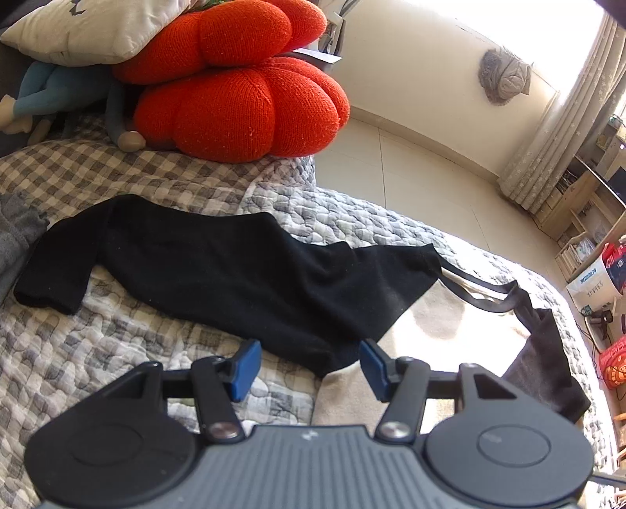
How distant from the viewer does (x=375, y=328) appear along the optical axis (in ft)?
0.786

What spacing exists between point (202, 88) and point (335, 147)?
4.101 feet

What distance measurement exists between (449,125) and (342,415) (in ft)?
7.455

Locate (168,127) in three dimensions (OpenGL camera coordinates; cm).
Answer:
(-18.7, 19.7, -32.1)

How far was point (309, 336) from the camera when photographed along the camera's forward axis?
21.9 centimetres

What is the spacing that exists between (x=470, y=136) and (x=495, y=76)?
0.549 meters

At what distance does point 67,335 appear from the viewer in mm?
175

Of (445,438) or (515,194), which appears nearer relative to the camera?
(445,438)

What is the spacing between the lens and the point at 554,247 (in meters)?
1.697

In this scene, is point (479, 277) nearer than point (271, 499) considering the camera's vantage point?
No

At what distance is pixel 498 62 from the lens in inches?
51.32

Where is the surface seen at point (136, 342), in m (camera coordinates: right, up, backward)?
(-0.132, -0.051, -0.193)

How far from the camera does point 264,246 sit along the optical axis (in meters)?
0.255

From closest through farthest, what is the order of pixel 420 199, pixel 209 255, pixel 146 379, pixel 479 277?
pixel 146 379
pixel 209 255
pixel 479 277
pixel 420 199

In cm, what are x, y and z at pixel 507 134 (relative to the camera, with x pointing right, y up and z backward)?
(153.4, 108.8, -168.0)

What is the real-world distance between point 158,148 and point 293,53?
0.393 meters

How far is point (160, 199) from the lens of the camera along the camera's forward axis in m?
0.294

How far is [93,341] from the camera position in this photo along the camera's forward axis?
18.0 cm

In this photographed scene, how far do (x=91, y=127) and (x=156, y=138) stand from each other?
20.3 centimetres

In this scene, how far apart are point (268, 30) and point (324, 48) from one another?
0.953m

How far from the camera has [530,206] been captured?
180.1 centimetres

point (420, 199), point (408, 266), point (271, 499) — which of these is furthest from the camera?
point (420, 199)

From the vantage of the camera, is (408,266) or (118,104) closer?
(408,266)
